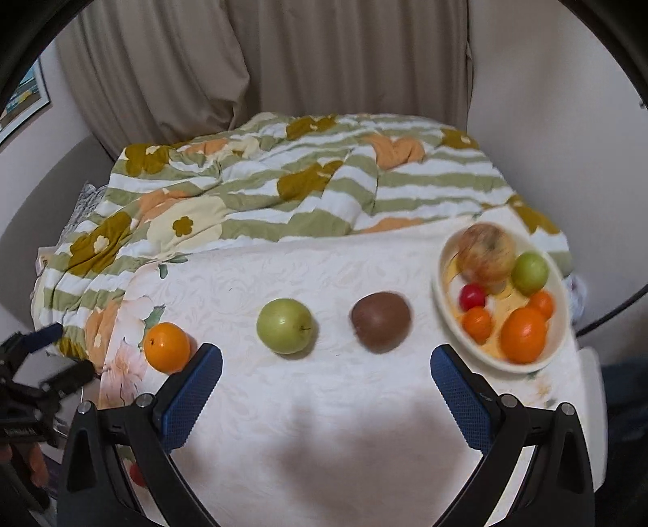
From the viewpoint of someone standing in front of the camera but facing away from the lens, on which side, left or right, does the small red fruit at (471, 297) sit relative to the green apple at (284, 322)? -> right
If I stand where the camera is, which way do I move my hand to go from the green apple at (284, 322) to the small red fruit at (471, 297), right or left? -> right
